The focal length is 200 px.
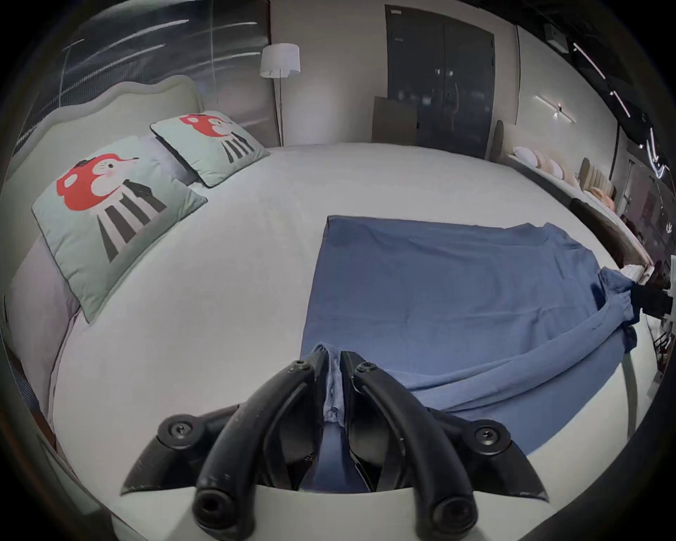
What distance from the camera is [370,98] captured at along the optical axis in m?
1.76

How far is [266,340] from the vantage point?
0.577ft

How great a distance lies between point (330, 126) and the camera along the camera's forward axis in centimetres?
202.5

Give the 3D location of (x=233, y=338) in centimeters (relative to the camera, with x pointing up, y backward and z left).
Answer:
(-6.9, -17.6, 10.6)

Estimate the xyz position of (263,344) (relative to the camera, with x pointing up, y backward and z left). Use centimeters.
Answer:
(-7.1, -17.2, 7.1)

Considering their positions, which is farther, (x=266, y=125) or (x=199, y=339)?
(x=266, y=125)

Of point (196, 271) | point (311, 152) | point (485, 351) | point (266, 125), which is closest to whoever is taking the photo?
point (485, 351)

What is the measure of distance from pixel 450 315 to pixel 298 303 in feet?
0.52

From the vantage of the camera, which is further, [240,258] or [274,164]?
[274,164]

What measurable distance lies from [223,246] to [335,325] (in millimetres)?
232

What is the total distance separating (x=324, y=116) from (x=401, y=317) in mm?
2586

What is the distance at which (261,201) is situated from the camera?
406 millimetres

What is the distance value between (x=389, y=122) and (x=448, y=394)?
1.85m

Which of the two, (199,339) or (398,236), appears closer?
(199,339)

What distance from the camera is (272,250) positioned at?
274 mm

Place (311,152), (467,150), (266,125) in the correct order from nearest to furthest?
(311,152), (266,125), (467,150)

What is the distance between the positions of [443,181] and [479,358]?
0.50 meters

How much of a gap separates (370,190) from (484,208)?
27.4 cm

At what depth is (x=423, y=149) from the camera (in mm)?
840

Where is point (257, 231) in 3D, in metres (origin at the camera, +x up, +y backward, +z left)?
(0.065, -0.316, 0.137)

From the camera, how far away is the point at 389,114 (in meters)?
1.31

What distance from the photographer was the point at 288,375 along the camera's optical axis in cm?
7.8

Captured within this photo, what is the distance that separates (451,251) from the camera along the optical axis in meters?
0.25
